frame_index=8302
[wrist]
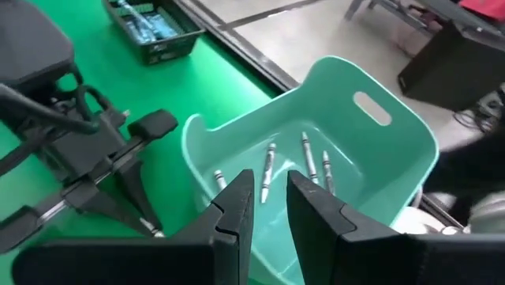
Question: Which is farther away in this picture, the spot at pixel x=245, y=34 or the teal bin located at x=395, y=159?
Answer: the spot at pixel x=245, y=34

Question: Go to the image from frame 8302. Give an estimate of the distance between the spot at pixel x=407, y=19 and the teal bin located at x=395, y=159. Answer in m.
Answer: 2.81 meters

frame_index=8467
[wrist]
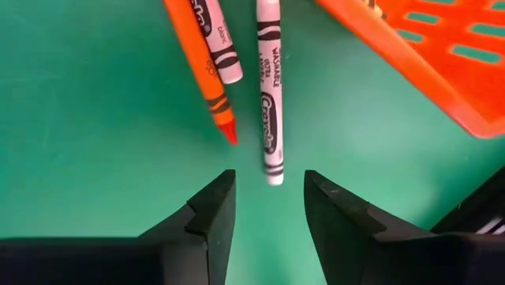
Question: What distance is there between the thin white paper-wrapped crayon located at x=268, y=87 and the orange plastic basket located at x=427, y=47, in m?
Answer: 0.05 meters

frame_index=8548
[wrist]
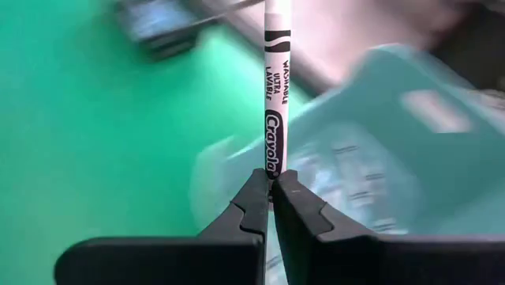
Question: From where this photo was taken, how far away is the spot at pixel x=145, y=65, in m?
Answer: 0.34 meters

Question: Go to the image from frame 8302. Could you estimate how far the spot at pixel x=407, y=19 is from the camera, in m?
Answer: 2.49 meters

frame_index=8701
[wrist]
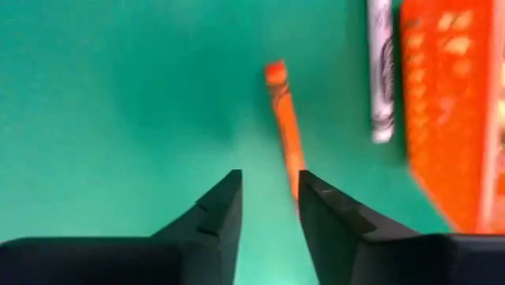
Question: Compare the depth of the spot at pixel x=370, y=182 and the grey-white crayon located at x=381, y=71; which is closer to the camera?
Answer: the grey-white crayon located at x=381, y=71

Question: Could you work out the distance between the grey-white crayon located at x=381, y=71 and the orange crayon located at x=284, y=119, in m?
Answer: 0.05 meters

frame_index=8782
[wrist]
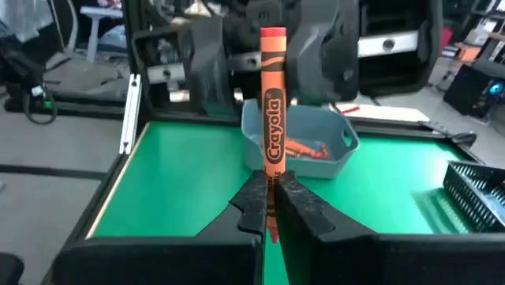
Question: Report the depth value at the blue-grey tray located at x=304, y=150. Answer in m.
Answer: 0.51 meters

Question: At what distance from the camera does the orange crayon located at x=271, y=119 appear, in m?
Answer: 0.10 meters

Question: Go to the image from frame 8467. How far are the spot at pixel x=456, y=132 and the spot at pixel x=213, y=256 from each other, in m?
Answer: 0.14 meters

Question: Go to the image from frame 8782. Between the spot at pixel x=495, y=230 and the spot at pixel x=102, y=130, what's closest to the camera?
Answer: the spot at pixel x=495, y=230

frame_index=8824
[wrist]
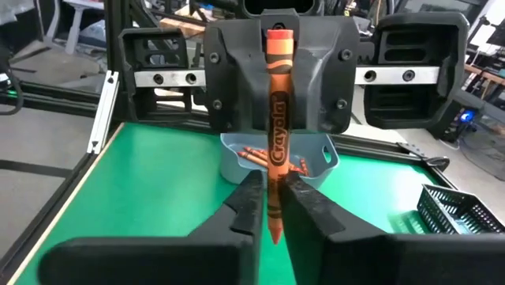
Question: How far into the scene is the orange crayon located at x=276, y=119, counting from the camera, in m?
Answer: 0.10 meters

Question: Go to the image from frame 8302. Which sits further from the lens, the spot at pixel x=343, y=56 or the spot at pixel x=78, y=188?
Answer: the spot at pixel x=343, y=56

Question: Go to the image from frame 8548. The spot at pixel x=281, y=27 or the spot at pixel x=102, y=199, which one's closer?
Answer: the spot at pixel x=281, y=27

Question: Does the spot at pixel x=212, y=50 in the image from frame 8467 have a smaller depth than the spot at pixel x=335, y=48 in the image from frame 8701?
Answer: yes

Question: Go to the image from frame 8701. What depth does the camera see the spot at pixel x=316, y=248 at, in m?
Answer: 0.08 meters

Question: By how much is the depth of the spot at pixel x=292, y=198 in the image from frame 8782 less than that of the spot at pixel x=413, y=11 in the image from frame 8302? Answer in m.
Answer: 2.49 meters

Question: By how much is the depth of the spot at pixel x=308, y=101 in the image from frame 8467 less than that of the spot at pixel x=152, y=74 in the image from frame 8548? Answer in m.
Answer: 0.22 meters

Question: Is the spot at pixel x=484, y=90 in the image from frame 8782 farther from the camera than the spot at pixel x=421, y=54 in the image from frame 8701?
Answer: yes

